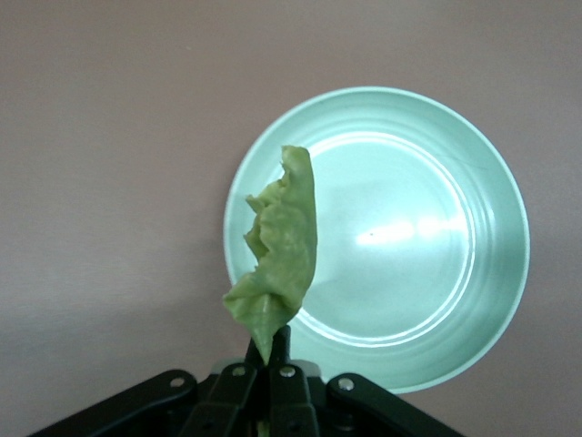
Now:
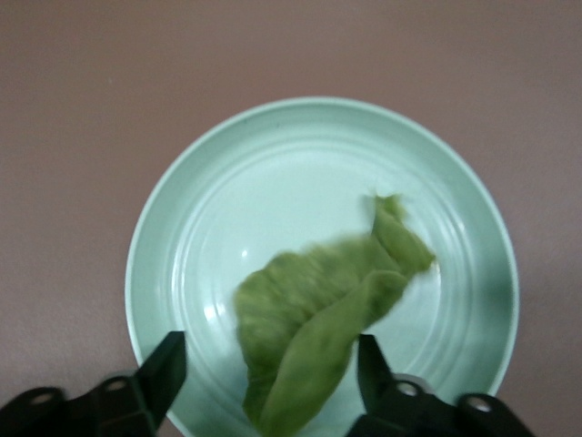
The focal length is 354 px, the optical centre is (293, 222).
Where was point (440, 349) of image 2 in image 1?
[462, 298]
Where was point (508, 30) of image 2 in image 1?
[545, 33]
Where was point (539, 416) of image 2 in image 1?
[527, 350]
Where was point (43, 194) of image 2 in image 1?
[134, 150]
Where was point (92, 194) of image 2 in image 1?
[178, 153]
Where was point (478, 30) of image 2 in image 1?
[519, 30]
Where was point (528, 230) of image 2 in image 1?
[538, 211]
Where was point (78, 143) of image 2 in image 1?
[163, 105]
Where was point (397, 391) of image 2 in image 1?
on the gripper
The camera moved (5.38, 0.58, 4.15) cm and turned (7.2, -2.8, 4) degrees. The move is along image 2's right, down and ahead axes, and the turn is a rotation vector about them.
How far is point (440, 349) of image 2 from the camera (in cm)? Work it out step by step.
Same point in image 1: (462, 298)
Lens distortion: small
Without the rotation = (462, 298) rotated by (-7.2, 2.8, -4) degrees = (497, 335)
Shift in x = 497 - 440 = 57 px
Pixels from centre = 497 - 293 = 204 px
Depth = (focal length * move right - pixels from centre * move ahead) / shift = (354 * 5.38 - 204 * 4.15) / 57 = (1904.52 - 846.6) / 57 = 1057.92 / 57 = 18.6 cm
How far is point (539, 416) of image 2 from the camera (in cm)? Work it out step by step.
Same point in image 1: (527, 350)
Lens distortion: small
Without the rotation = (527, 350) rotated by (-7.2, 2.8, -4) degrees = (577, 390)
Shift in x = 577 - 539 = 38 px
Pixels from centre = 577 - 293 = 284 px
Depth = (focal length * move right - pixels from centre * move ahead) / shift = (354 * 5.38 - 284 * 4.15) / 38 = (1904.52 - 1178.6) / 38 = 725.92 / 38 = 19.1 cm
